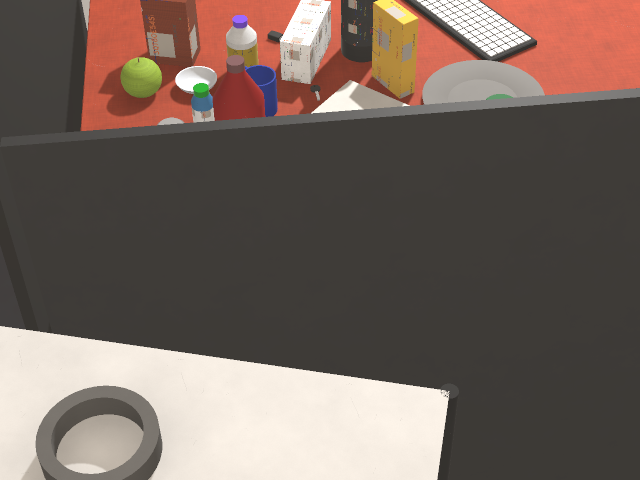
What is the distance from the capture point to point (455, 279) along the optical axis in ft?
5.894

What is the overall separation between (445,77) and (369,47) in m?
0.173

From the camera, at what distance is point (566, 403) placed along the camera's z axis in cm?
206.9

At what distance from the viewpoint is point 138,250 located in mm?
1676

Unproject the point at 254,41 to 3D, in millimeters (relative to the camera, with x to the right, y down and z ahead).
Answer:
(-133, -403, 2278)

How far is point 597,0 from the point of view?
252.4cm

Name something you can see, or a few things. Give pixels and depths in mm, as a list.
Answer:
- bottle [242, 41]: 2264 mm

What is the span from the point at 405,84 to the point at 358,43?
0.153m

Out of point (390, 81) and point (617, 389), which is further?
point (390, 81)

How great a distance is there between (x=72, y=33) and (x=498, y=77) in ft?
3.188

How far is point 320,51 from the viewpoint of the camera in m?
2.352

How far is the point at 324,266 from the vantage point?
5.719 feet

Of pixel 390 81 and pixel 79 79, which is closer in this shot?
pixel 390 81

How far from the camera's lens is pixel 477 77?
7.608 feet

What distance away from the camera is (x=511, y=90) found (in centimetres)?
228.9

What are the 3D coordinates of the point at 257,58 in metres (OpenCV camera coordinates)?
(-0.129, -0.375, 2.318)

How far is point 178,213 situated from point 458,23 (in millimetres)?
1046

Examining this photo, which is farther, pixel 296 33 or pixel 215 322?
pixel 296 33
